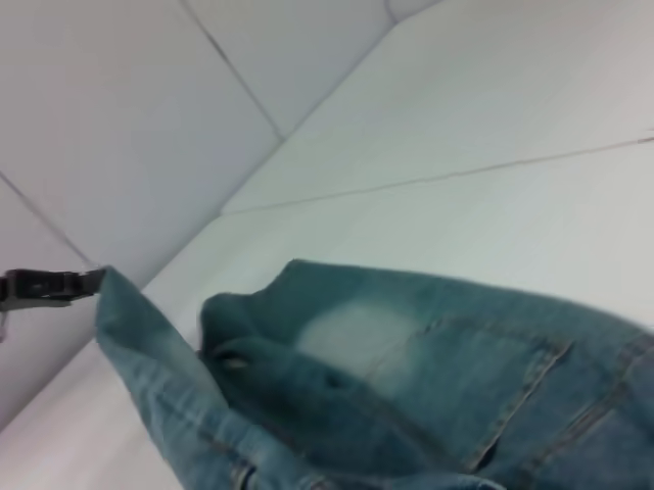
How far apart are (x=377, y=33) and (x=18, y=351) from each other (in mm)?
872

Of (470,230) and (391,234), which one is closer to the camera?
(470,230)

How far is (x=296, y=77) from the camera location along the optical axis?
3.750ft

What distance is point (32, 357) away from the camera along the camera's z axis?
0.897 meters

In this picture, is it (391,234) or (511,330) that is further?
(391,234)

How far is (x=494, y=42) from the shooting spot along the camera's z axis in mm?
859

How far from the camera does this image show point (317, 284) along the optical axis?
60.6cm

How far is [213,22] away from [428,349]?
80.5 cm

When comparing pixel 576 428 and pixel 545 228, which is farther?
pixel 545 228

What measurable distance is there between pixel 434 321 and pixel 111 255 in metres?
0.662

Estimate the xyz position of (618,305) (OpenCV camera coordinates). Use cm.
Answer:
(16.9, 3.5, 36.9)

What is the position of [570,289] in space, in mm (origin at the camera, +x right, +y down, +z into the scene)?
(154, 27, 403)

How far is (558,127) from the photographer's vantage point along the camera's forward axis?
1.884 ft

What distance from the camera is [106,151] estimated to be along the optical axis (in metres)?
0.944

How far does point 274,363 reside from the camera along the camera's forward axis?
0.493m

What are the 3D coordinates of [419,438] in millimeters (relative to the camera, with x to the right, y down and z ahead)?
(50, 111, 360)

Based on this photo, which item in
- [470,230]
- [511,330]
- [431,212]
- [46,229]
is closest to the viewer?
[511,330]

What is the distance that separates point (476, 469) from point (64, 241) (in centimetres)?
76.6

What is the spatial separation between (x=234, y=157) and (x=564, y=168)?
67.2cm

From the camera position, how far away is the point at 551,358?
1.125 feet

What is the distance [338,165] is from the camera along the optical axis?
0.857m

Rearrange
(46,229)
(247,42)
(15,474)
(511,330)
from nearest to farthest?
1. (511,330)
2. (15,474)
3. (46,229)
4. (247,42)

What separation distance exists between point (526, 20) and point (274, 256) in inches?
18.61
